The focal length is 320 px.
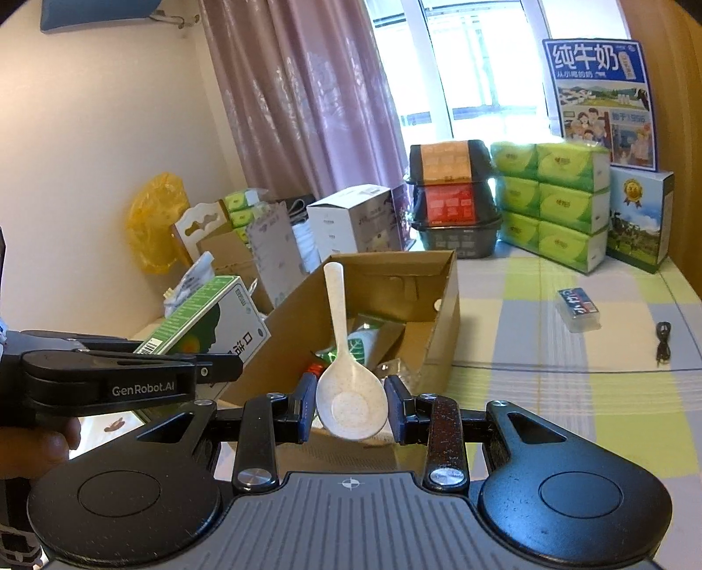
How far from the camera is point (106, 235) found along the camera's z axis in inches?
48.49

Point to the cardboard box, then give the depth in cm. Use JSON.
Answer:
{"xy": [443, 298], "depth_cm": 35.8}

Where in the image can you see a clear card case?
[576,307]

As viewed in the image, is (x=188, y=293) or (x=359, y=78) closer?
(x=188, y=293)

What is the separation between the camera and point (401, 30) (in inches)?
50.30

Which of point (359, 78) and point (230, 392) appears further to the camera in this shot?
point (359, 78)

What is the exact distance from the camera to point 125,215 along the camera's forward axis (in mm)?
1318

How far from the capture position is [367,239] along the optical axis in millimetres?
643

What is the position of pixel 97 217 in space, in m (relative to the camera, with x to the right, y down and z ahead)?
(-1.200, -0.401, 1.169)

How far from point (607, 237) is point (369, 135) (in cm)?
127.3

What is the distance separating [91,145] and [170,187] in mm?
506

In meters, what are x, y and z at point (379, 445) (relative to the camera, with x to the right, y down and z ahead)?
(0.020, 0.101, 0.215)

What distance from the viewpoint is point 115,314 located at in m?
1.306

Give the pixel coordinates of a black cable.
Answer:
(662,337)

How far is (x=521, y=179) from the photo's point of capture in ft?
1.942

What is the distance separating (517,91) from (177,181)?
1816 millimetres

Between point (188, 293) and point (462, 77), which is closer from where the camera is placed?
point (188, 293)

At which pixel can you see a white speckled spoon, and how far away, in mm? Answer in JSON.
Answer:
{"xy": [346, 390], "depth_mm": 141}

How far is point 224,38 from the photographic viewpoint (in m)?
1.384

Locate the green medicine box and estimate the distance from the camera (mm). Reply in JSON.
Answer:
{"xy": [205, 316], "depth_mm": 191}

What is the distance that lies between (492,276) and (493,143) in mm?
302

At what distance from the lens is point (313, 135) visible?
5.100ft
